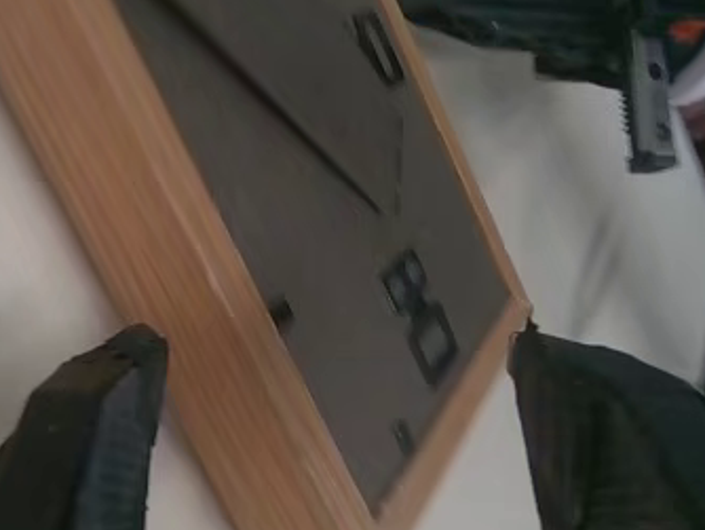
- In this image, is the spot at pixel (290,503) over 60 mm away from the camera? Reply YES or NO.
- YES
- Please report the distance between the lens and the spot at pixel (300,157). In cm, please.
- Approximately 15.4 cm.
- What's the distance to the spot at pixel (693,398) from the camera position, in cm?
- It's 7.9 cm away.
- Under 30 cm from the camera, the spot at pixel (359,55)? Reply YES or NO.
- YES
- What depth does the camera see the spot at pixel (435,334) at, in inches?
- Its depth is about 7.4 in.
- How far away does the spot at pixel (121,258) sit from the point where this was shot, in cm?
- The spot at pixel (121,258) sits about 13.2 cm away.
